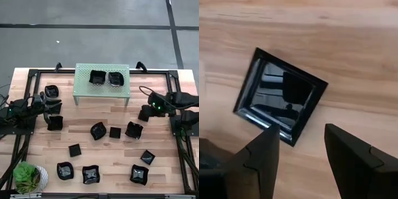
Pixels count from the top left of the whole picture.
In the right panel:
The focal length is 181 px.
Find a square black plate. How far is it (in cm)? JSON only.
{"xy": [279, 94], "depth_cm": 15.7}
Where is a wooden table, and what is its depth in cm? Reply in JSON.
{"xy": [372, 50], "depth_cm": 13.5}
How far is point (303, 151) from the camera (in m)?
0.169
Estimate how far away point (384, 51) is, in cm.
13.3
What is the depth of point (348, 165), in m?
0.074
